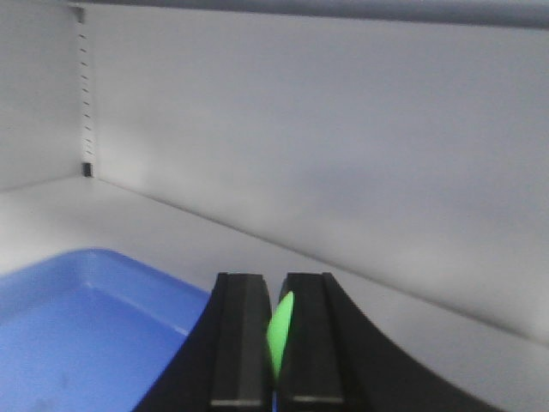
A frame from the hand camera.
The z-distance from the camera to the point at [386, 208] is 0.451 m.
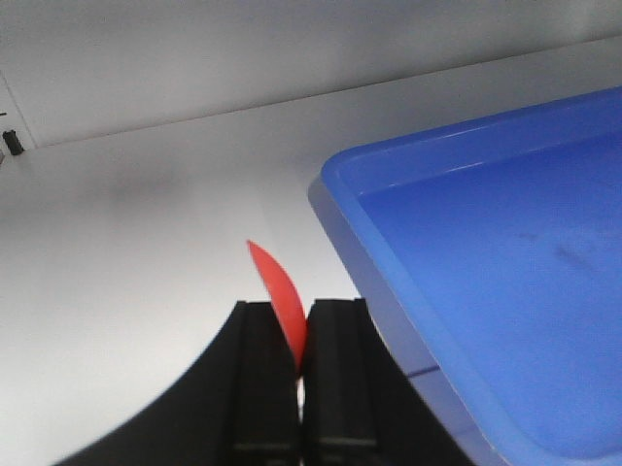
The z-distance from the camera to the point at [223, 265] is 0.324 m.
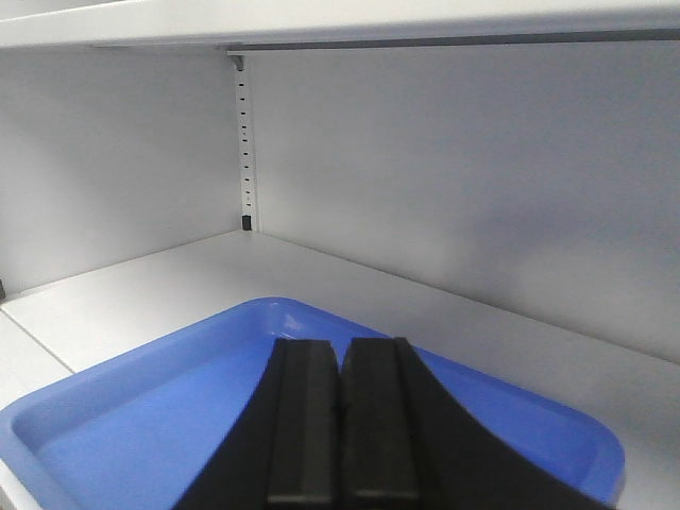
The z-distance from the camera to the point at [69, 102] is 0.597 m.
